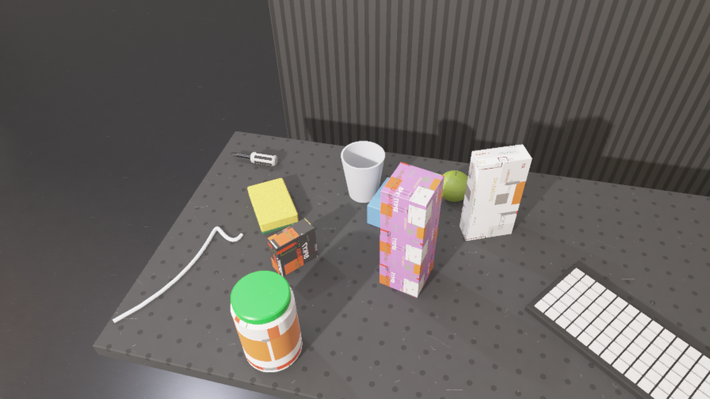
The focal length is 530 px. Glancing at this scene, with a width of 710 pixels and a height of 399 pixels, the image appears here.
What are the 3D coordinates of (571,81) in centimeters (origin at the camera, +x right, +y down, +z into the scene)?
(50.8, -27.8, 123.8)

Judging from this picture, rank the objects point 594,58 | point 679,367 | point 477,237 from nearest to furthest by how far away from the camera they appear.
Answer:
point 679,367 → point 477,237 → point 594,58

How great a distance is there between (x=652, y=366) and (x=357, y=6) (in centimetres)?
94.2

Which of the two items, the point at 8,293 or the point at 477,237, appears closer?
the point at 477,237

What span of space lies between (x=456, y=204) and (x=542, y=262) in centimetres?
19.2

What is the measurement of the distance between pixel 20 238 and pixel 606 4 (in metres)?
1.879

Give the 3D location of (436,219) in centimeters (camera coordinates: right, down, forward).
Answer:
(12.3, 3.1, 79.8)

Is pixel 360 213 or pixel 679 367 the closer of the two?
pixel 679 367

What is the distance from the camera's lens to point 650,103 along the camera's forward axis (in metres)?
1.228

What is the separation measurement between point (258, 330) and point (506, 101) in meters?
0.906

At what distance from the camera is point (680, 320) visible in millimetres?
819

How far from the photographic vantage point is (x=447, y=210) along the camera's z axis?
3.278ft

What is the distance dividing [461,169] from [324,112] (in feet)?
1.757

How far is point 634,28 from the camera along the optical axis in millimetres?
1121

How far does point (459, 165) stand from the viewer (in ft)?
3.571

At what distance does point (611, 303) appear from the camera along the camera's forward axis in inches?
32.55

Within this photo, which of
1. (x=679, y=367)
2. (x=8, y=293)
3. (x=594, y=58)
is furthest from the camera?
(x=8, y=293)

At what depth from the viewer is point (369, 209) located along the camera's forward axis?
950 millimetres

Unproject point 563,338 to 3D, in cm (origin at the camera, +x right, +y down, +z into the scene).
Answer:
(31.3, 20.9, 79.5)

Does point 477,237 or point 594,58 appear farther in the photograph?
point 594,58

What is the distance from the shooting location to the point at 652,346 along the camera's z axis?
77.0 cm

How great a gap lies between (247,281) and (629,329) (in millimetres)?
567

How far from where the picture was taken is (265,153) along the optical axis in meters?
1.096
